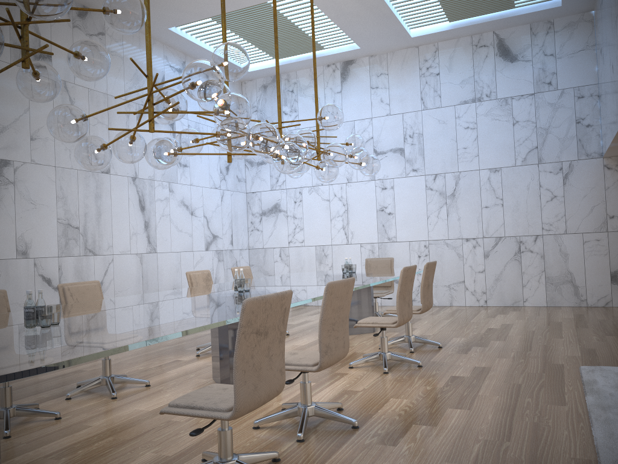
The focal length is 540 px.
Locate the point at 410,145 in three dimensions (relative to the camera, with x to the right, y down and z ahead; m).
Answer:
(1.96, -1.68, 10.38)

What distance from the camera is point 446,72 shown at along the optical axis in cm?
1010

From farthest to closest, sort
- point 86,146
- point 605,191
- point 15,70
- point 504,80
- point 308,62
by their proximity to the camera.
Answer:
point 308,62
point 504,80
point 605,191
point 15,70
point 86,146

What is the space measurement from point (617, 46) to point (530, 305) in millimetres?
4700

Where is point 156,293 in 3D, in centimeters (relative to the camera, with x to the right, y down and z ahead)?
(-152, 61, 534)

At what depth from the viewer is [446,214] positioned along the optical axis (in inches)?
397

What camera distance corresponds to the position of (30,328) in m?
3.01

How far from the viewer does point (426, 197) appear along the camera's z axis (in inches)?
403

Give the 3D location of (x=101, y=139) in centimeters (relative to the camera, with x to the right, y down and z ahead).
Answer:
(-165, -73, 427)

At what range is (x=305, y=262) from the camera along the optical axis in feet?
37.1

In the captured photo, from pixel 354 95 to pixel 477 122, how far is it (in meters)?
2.52

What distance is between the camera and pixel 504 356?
5.53 meters

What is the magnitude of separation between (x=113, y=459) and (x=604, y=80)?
8.25m

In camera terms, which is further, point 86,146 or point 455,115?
point 455,115

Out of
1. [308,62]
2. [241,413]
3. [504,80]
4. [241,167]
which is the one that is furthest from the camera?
[241,167]

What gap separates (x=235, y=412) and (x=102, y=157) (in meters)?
2.58

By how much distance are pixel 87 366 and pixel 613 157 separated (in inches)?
337

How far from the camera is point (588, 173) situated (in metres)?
9.08

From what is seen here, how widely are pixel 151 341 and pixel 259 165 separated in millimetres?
9582

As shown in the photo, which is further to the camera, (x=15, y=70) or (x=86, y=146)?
(x=15, y=70)

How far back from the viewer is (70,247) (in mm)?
7553

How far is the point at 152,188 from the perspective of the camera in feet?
30.1

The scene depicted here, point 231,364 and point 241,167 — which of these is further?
point 241,167
